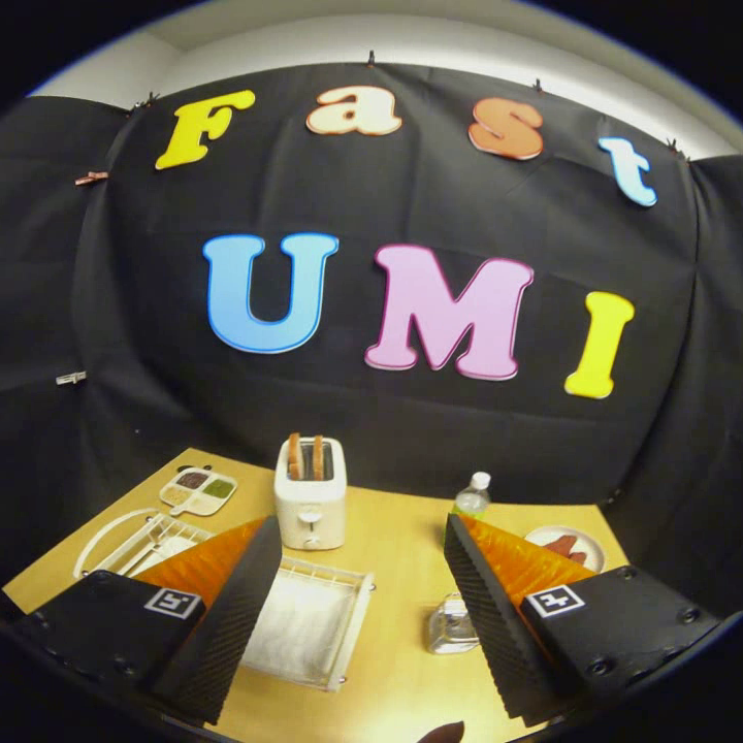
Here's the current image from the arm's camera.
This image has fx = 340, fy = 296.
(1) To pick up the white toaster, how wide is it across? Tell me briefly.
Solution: 11.6 centimetres
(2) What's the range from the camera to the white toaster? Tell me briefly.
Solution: Around 50.1 centimetres.
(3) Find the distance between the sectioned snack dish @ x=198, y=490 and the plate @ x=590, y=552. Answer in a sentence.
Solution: I'd say 85.6 centimetres.
